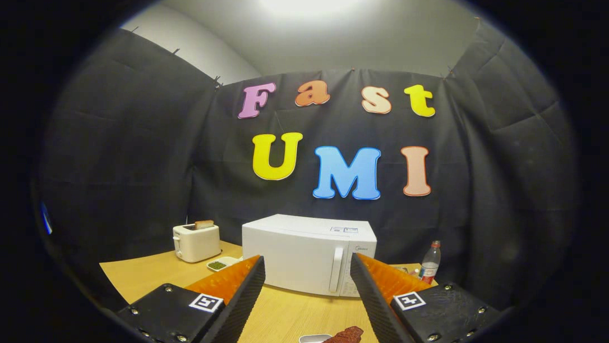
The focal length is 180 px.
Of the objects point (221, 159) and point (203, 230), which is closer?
point (203, 230)

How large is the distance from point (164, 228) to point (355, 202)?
1.135 meters

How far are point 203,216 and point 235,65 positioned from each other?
223.9 cm

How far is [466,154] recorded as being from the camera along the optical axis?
0.734m

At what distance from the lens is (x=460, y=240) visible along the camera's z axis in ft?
2.109

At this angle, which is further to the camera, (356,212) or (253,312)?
(356,212)

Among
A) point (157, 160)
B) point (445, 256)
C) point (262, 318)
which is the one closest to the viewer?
point (262, 318)

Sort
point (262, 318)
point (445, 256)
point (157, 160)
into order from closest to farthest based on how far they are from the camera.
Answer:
point (262, 318)
point (445, 256)
point (157, 160)

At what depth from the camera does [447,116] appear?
81.6 cm

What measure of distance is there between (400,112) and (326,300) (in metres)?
1.094

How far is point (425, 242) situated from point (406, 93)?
39.56 inches

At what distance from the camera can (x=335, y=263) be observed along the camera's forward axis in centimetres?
41.2

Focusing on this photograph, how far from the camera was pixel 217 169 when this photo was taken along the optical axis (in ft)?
3.574

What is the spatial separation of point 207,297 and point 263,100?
1298 mm

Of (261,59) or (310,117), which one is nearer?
(310,117)

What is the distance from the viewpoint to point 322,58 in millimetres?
2167

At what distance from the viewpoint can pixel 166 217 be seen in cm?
86.6

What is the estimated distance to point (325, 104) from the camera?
103.8 centimetres

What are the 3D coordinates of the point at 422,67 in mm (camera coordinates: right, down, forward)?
(1619, -1728, 1768)

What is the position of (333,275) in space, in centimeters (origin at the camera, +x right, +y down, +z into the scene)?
(7.6, 32.0, 41.4)

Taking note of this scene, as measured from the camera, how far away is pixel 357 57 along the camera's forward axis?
79.08 inches

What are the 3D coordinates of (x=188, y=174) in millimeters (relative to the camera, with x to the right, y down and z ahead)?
(-780, 11, 1065)

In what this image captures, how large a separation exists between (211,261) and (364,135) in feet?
3.324
